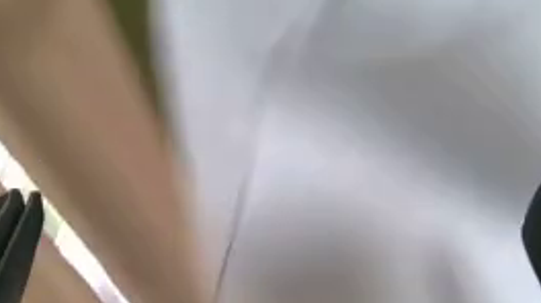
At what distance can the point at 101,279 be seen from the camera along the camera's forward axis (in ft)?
3.016

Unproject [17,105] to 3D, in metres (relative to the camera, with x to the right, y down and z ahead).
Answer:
(-0.290, -0.053, 0.763)

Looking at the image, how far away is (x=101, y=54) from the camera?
791mm

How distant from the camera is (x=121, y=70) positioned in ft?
2.663

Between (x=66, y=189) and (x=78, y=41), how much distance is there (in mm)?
188

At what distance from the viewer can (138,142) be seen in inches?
34.11

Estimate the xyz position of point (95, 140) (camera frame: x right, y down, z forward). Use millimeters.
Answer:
(-220, -14, 837)

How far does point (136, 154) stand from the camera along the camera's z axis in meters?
0.873

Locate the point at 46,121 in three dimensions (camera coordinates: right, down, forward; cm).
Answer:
(-26.7, -3.5, 79.1)

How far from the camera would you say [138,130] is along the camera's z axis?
33.80 inches

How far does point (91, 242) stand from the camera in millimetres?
888

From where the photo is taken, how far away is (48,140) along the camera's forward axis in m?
0.801

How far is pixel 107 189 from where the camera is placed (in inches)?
34.40
